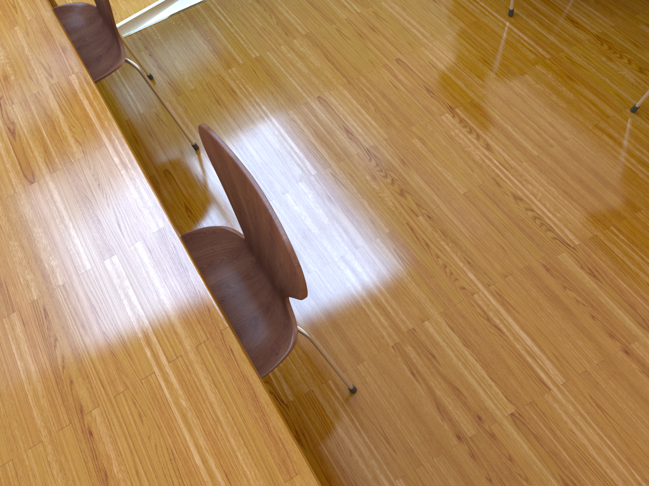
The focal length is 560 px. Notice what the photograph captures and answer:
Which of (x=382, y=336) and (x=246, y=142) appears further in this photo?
(x=246, y=142)

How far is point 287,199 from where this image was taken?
1747 mm

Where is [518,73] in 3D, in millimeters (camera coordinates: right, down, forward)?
(643, -566, 1868)

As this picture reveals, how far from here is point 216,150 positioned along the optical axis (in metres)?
1.02

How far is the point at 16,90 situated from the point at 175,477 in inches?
36.9

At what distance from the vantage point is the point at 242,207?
42.5 inches

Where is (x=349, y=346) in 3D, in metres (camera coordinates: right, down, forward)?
(0.07, 0.28, 1.50)

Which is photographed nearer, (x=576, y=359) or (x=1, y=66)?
(x=1, y=66)

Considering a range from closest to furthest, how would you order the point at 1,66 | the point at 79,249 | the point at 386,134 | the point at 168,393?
the point at 168,393 < the point at 79,249 < the point at 1,66 < the point at 386,134

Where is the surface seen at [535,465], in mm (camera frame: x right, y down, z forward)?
(488, 516, 1301)

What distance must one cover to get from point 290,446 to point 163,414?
204 mm

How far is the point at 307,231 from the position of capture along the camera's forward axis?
5.52 ft

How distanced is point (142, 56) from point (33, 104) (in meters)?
1.02

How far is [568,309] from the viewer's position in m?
1.47

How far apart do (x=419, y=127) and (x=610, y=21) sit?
781 mm

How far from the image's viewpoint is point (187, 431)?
84cm

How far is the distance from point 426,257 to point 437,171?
297 mm

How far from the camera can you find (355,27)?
207 cm

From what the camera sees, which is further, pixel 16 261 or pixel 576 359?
pixel 576 359

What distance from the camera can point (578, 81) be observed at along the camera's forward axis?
5.96 feet

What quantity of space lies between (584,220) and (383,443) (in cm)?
83

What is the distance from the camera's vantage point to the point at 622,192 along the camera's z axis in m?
1.61

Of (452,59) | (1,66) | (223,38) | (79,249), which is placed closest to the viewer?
(79,249)
